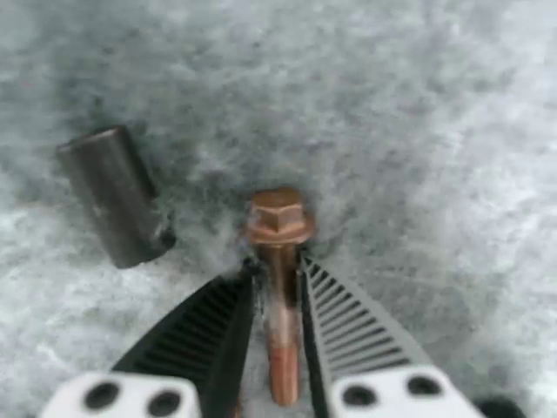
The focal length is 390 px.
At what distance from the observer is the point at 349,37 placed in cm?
8.6

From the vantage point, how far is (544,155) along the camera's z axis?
0.097m

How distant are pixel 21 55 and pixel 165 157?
37mm

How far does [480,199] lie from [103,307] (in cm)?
10.6

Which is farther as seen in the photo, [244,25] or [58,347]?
[58,347]

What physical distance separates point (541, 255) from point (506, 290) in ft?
0.044

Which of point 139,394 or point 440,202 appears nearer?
point 139,394

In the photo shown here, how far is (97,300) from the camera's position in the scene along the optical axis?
0.359 ft

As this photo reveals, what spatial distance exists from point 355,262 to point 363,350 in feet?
0.089

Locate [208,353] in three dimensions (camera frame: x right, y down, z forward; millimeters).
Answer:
(-16, 33, 91)

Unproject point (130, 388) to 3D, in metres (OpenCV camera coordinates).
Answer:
(-0.028, 0.034, 0.075)

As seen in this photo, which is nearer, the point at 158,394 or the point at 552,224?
the point at 158,394

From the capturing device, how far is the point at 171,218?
0.101m

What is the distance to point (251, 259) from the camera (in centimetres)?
10.7

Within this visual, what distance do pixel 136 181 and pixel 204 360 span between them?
44mm

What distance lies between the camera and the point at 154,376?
3.22 inches

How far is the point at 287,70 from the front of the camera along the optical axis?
0.288 ft

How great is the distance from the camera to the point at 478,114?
93 mm

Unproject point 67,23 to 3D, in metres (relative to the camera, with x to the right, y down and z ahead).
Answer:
(-0.044, -0.039, 0.083)

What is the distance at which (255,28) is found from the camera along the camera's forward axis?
8.4 centimetres

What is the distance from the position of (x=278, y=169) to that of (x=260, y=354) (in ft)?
0.198
